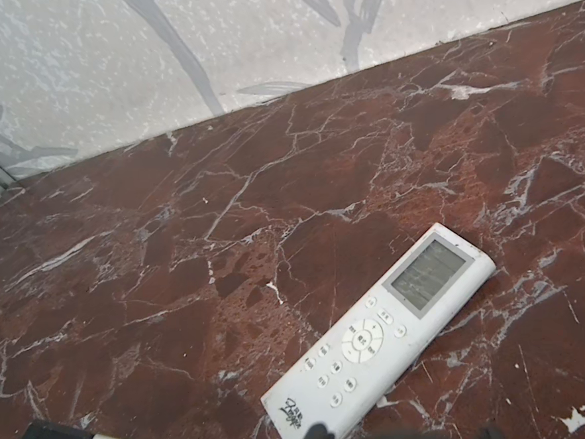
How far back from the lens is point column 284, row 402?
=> About 27.4 cm.
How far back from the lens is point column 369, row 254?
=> About 33.6 cm.
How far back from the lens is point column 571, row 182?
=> About 28.1 cm.
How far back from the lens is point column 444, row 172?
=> About 35.0 cm.
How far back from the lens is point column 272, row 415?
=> About 27.3 cm.
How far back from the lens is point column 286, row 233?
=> About 39.8 cm.
